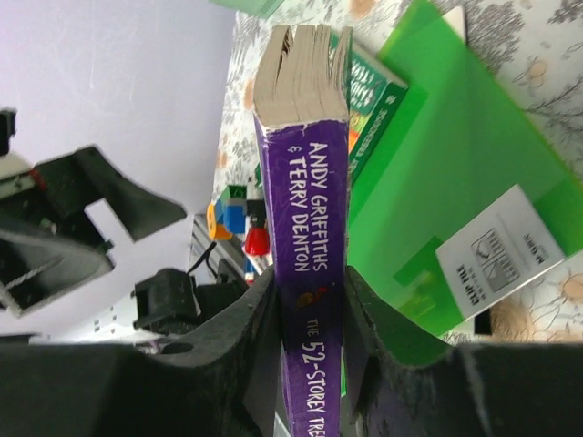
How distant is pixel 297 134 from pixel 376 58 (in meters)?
0.311

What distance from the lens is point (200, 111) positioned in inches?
31.97

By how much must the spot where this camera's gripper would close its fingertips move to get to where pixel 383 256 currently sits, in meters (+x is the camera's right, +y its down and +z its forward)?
(0.069, 0.012, 0.178)

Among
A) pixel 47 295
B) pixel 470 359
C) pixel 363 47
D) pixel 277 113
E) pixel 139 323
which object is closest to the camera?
pixel 470 359

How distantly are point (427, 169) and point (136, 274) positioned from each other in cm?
73.2

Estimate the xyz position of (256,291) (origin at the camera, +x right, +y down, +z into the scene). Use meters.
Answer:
(-0.010, 0.021, 0.111)

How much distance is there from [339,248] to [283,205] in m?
0.021

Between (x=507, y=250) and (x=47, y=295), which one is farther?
(x=47, y=295)

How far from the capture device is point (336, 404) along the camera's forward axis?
0.478ft

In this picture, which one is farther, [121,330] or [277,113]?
[121,330]

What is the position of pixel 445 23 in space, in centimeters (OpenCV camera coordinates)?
(11.8, -14.9, 29.3)

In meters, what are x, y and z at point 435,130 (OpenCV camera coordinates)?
(0.109, -0.066, 0.292)

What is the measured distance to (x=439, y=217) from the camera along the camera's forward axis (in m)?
0.278

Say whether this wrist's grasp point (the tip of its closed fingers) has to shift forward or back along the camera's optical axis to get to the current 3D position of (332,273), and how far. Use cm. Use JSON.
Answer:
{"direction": "back", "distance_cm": 3.7}

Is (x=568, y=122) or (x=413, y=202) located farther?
(x=413, y=202)

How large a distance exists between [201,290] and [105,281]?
354 millimetres

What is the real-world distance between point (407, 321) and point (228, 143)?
25.90 inches

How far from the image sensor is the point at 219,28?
77.7 centimetres

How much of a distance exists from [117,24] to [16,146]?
0.271m

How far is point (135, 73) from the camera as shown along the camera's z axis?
738 mm

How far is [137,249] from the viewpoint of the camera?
84.8 cm

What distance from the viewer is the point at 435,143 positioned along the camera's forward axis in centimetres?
29.1

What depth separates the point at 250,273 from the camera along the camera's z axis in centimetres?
58.7

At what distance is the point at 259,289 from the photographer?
0.373ft

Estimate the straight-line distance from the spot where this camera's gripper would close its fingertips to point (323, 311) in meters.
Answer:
0.030

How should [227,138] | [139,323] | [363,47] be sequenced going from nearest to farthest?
[363,47] < [139,323] < [227,138]

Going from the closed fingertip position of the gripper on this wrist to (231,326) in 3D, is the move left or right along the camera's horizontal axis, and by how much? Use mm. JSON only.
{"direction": "left", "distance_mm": 21}
